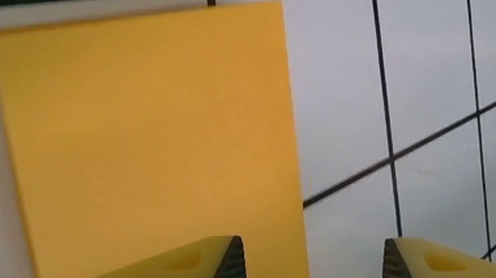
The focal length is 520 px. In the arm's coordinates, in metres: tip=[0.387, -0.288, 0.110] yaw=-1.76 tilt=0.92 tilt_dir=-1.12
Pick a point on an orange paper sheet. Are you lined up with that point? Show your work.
Orange paper sheet: pixel (150, 127)
Going straight down, the gripper lands at: (107, 196)
Error right in the picture ≈ 0.013 m
Error up in the picture ≈ 0.020 m
Picture right, in the arm's axes = (cos(yaw), sin(yaw)) = (cos(-1.76), sin(-1.76)) = (-0.188, -0.982)
Picture up, in the arm's axes = (-sin(yaw), cos(yaw)) = (0.982, -0.188)
Move = error right · picture right + error up · picture up = 0.013 · (-0.188, -0.982) + 0.020 · (0.982, -0.188) = (0.017, -0.017) m
Target = tip + move = (0.387, -0.288) + (0.017, -0.017) = (0.404, -0.305) m
Distance to move = √(0.017² + (-0.017)²) = 0.024 m
Lined up (within 0.02 m)? 0.024 ≥ 0.02, so no
